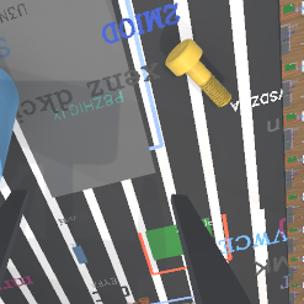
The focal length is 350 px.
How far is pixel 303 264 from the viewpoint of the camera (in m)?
1.566

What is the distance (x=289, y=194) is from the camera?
1.373m

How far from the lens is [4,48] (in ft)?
0.759

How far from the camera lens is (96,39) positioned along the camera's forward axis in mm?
238

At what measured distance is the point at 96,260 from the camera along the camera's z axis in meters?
0.338

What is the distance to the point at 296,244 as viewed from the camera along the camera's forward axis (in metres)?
1.503

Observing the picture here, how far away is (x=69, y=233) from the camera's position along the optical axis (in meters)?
0.317

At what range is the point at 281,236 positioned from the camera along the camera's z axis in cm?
34.8

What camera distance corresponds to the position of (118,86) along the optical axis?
0.839ft
